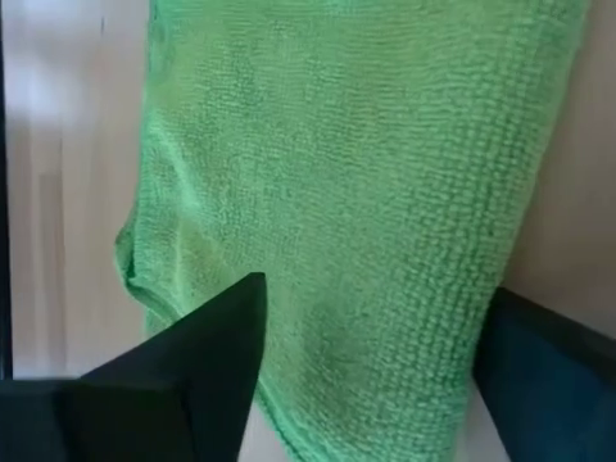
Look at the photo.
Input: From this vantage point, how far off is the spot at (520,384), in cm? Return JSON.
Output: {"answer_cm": 7.8}
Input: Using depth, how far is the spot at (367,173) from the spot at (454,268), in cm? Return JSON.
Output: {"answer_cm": 3.3}
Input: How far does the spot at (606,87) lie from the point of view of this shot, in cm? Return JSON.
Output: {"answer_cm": 7.1}
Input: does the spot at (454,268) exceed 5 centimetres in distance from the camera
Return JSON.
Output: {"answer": true}
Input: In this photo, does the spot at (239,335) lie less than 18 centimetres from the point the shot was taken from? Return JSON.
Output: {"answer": true}
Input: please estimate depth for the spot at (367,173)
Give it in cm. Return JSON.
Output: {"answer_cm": 10.7}
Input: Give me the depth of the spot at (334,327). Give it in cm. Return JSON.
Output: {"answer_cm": 11.5}
